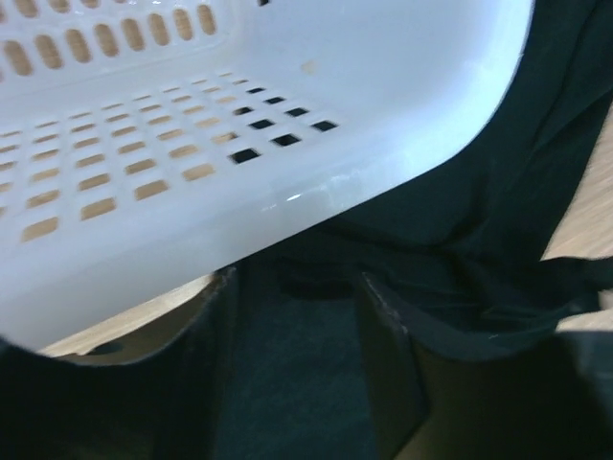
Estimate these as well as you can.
- nearer item, the black cloth at (460, 249) vs the spot at (245, 421): spot at (245, 421)
- the spot at (427, 393)-the spot at (496, 156) closer to camera: spot at (427, 393)
- depth reading for the spot at (414, 439) (centimeters): 7.8
- camera range to the spot at (566, 187) (centimeters): 28.1
- distance between the black cloth at (460, 249) and the spot at (496, 156) (centimeters): 6.3
- the spot at (464, 283) observed depth (centimeters): 24.2
